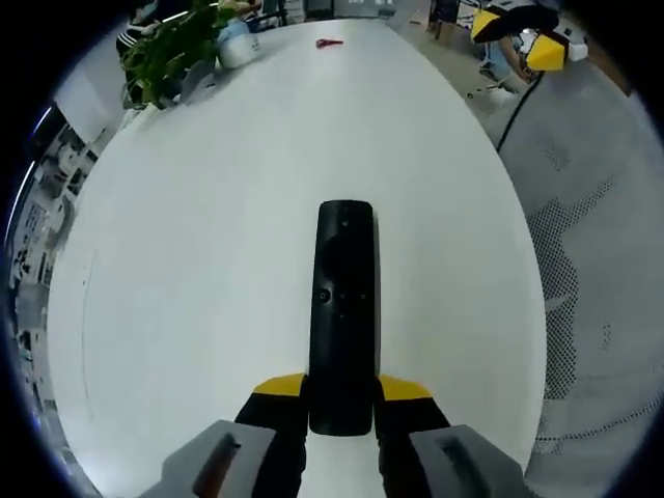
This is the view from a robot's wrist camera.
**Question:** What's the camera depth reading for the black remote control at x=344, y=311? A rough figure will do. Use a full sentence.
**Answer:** The picture puts the black remote control at x=344, y=311 at a depth of 12cm.

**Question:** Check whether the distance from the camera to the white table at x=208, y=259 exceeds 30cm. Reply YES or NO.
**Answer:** NO

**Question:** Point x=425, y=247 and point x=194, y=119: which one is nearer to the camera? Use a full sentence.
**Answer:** Looking at point x=425, y=247 and point x=194, y=119, what sits nearer the lens is point x=425, y=247.

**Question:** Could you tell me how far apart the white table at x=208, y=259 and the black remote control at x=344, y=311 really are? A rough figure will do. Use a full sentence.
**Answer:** The Euclidean distance from the white table at x=208, y=259 to the black remote control at x=344, y=311 measures 13cm.

